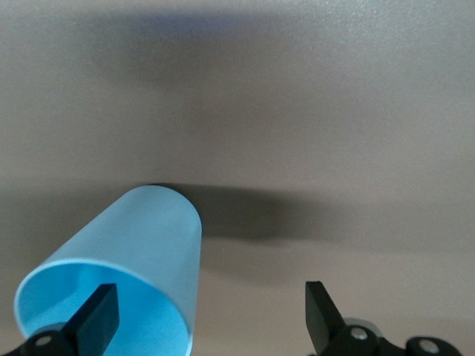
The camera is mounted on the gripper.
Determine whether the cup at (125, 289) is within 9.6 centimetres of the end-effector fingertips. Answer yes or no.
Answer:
Yes
